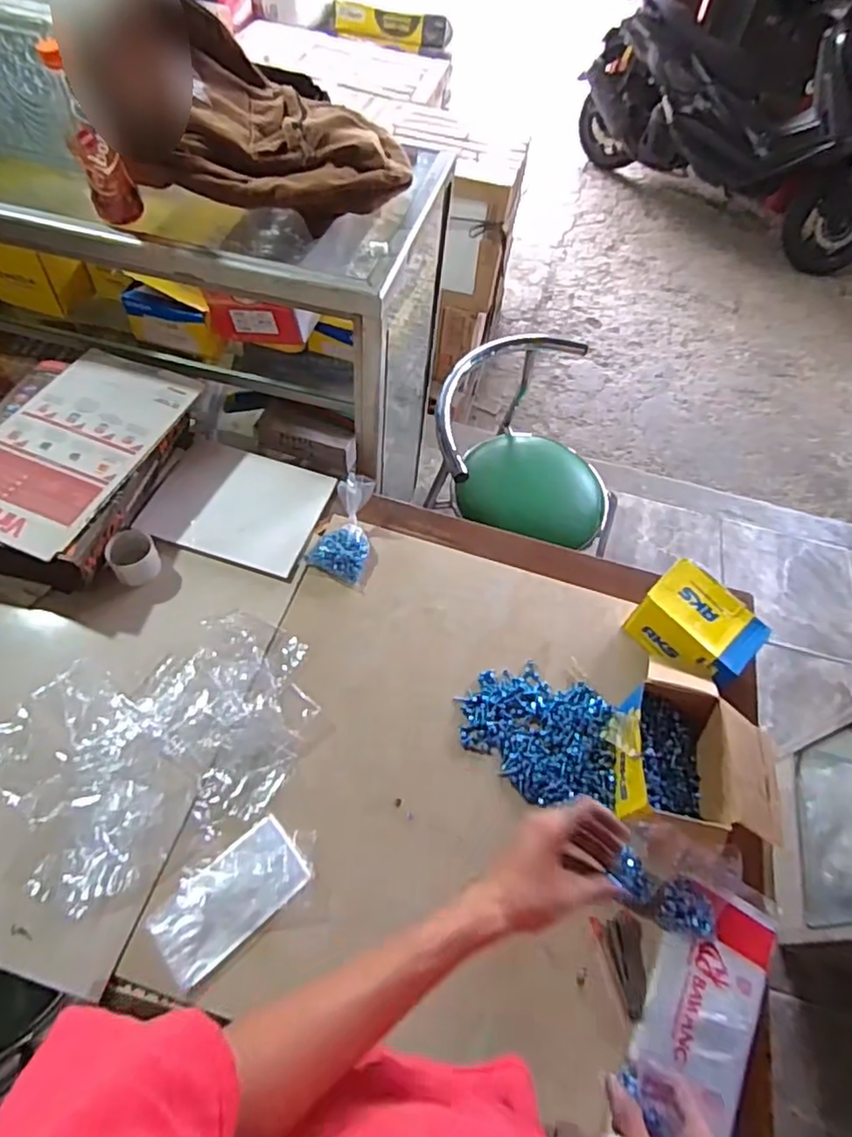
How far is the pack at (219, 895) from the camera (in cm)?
67.1
